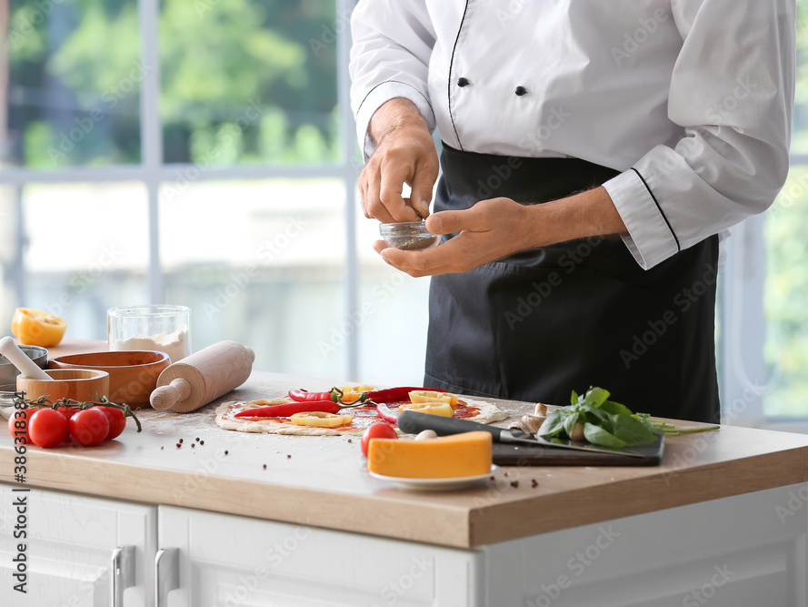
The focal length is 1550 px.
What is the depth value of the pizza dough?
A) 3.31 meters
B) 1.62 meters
B
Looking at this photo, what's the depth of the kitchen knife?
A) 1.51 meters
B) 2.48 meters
A
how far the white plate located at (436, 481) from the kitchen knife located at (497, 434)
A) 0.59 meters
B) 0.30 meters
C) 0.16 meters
C
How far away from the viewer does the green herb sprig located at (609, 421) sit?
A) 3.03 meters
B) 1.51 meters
B
